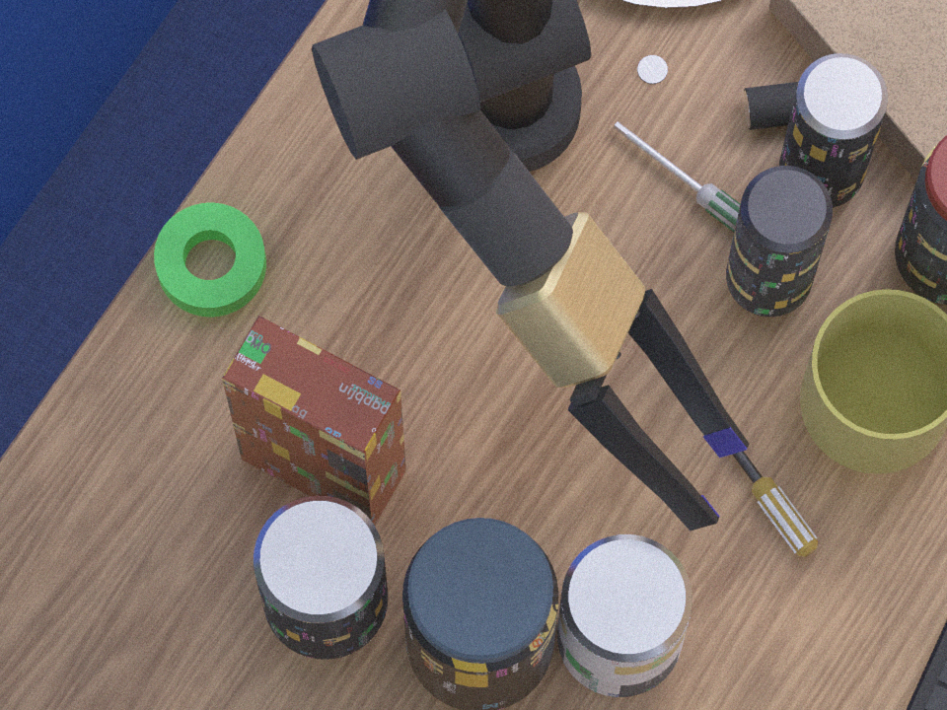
Prompt: What's the depth to the can near (x=623, y=614)? Tell me briefly.
Response: From the lens, the can near (x=623, y=614) is about 6.7 feet away.

Prompt: Let me know the depth of the screwdriver near (x=779, y=509). Tell me briefly.
Response: The z-distance from the camera to the screwdriver near (x=779, y=509) is 7.1 feet.

Prompt: Quick one: depth of the point at (x=881, y=152)? Tell me briefly.
Response: Measured from the camera, the point at (x=881, y=152) is 7.4 feet away.

Prompt: Tell me the distance from the viewpoint to the point at (x=694, y=145). Tell me briefly.
Response: From the lens, the point at (x=694, y=145) is about 7.4 feet away.

